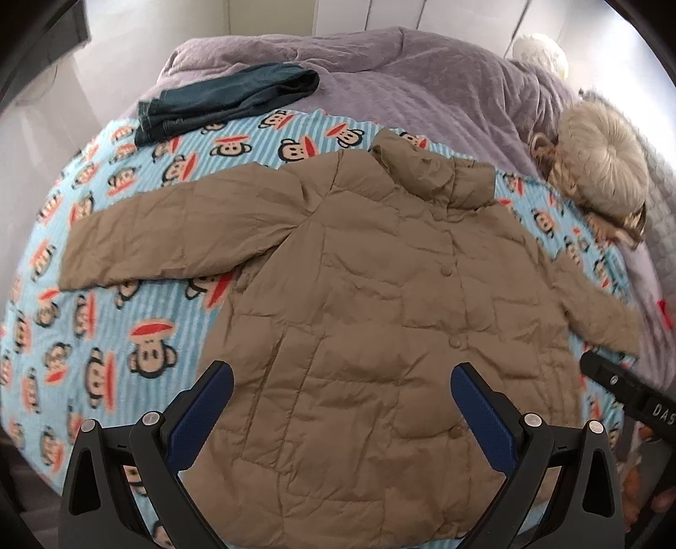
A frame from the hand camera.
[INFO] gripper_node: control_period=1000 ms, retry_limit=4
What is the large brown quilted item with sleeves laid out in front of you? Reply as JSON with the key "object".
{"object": "jacket"}
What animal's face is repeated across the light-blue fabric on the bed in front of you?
A cartoon monkey
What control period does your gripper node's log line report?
1000 ms
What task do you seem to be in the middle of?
Folding clothes on a bed
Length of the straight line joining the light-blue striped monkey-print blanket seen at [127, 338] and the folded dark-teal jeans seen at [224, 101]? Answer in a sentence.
The distance is about 51 centimeters.
